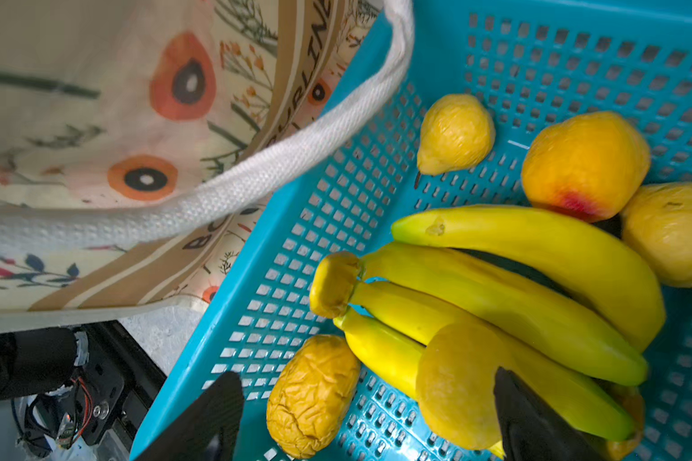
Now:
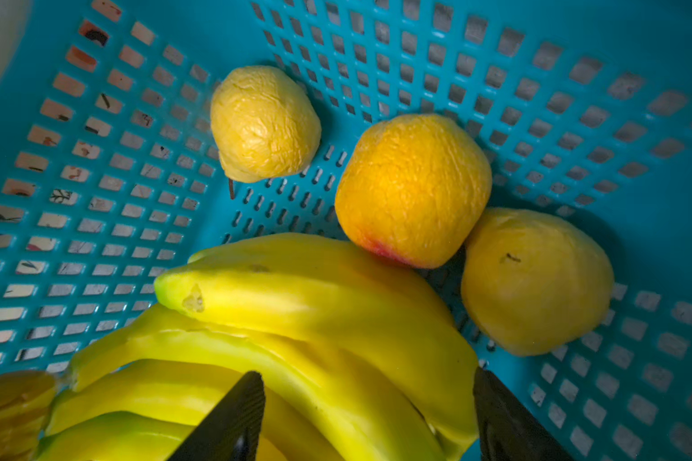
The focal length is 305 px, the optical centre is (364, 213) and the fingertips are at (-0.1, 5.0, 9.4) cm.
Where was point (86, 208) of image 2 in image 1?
[336, 181]
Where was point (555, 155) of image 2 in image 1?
out of view
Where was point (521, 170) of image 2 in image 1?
[669, 153]
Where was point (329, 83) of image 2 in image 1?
[506, 104]
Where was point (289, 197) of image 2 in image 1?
[459, 188]
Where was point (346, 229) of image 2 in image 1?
[533, 192]
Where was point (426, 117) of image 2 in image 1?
[601, 113]
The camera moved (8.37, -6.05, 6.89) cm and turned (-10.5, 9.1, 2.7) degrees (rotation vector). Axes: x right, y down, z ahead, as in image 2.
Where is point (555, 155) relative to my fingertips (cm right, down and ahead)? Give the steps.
In image 1: out of view, so can't triangulate
Estimated depth ≈ 11.3 cm
Right of the camera ≈ 7.1 cm
Down from the camera ≈ -2.0 cm
From the fingertips = (right, down, depth) - fingertips = (7.1, -2.0, 11.3) - (-0.1, 5.0, 9.4) = (7.2, -7.0, 1.9) cm
Between the fingers? no
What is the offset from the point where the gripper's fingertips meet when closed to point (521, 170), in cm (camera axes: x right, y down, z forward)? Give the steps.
In image 1: (669, 153)
Lens distortion: small
With the camera's turn undone = (669, 153) rotated by (10.5, -9.1, -2.7) degrees = (594, 92)
Parallax in y = 92 - 170 = -78 px
Pixels from centre = 92 - 213 = -121 px
Depth = (focal length × move down - pixels from centre × move ahead) / parallax = (305 × (-6.05) - (-121) × 6.89) / (-78) = (-1845.25 - (-833.69)) / (-78) = -1011.56 / (-78) = 13.0 cm
Right of the camera ≈ 6.7 cm
Down from the camera ≈ -1.7 cm
From the fingertips = (right, down, depth) - fingertips = (6.7, -1.7, 13.0) - (-0.1, 5.0, 9.4) = (6.8, -6.7, 3.6) cm
Between the fingers? no
